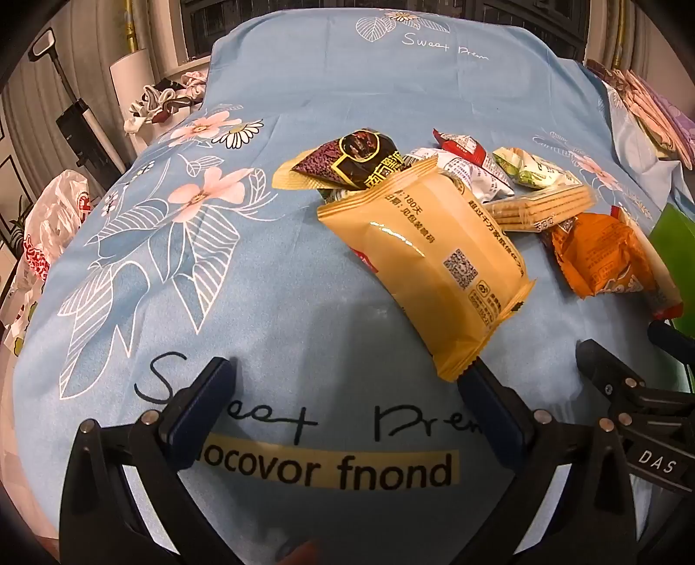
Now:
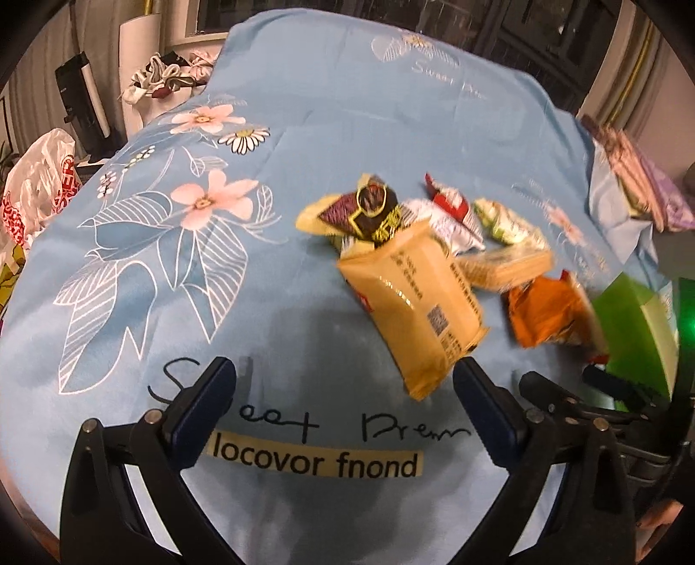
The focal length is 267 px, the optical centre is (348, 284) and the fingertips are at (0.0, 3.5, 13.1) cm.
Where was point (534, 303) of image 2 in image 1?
[583, 242]
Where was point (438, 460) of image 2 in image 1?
[483, 462]
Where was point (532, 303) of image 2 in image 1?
[581, 243]
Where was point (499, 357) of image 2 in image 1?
[551, 318]
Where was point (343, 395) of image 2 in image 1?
[350, 383]
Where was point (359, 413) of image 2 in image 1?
[371, 406]
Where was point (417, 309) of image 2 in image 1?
[429, 256]
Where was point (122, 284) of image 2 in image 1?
[117, 286]
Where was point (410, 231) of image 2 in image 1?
[410, 170]
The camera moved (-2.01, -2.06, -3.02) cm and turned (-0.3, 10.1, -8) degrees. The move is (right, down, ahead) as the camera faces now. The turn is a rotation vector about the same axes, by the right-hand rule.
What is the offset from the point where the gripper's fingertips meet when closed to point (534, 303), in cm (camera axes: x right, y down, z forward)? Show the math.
Match in image 1: (583, 242)
Lens distortion: too large to triangulate
Depth ≈ 16.8 cm
Right of the camera ≈ 14.3 cm
Down from the camera ≈ 1.5 cm
From the fingertips = (right, down, depth) - fingertips = (14.3, 1.5, 16.8) - (0.0, 3.5, 13.1) = (14.3, -2.0, 3.7) cm
If I closed now, would that point be between the fingertips? no
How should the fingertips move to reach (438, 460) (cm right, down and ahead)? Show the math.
Match in image 1: (483, 462)
Lens distortion: large, but it mostly cancels out here
With the camera's turn undone = (483, 462) rotated by (0.3, -10.1, 8) degrees = (404, 462)
Parallax in x = 404 - 438 = -34 px
Pixels from centre = 404 - 348 = 56 px
Depth = (focal length * move right - pixels from centre * move ahead) / parallax = (267 * (-2.01) - 56 * (-3.02)) / (-34) = (-536.67 - (-169.12)) / (-34) = -367.55 / (-34) = 10.8 cm
Right of the camera ≈ 4.6 cm
Down from the camera ≈ 8.9 cm
From the fingertips = (right, down, depth) - fingertips = (4.6, 8.9, 10.8) - (0.0, 3.5, 13.1) = (4.6, 5.4, -2.3) cm
If I closed now, would that point be between the fingertips? no
